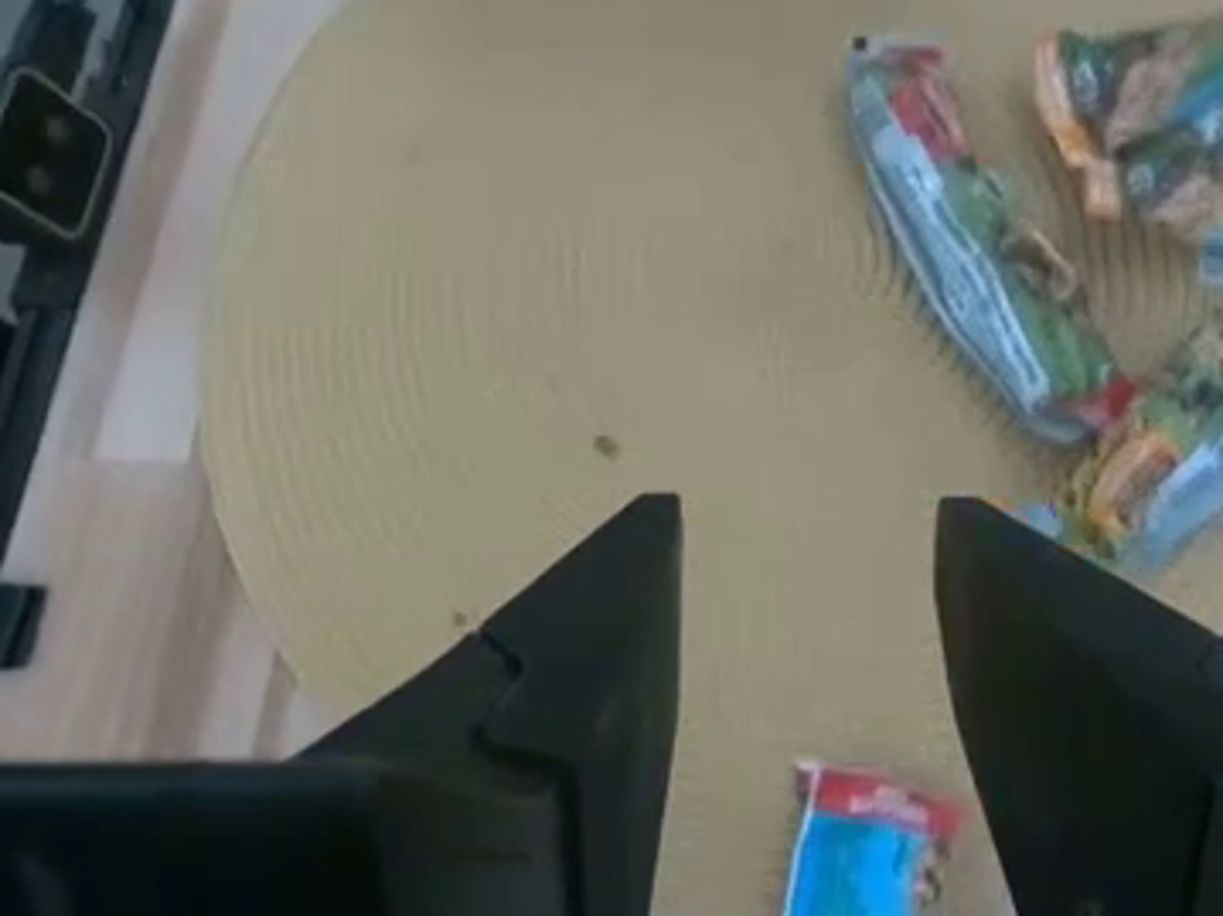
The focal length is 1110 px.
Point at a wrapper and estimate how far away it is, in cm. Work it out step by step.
Location: (993, 274)
Edges: (855, 45), (1088, 430)
Size in the image = √((1088 - 855)² + (430 - 45)²) = 450 px
Actual size ≈ 13.0 cm
Depth = focal length × actual size / size in the image = 1110 × 13.0 / 450 = 32.1 cm
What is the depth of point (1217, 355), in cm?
28.3
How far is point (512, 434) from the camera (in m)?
0.326
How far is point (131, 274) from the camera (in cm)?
36.7
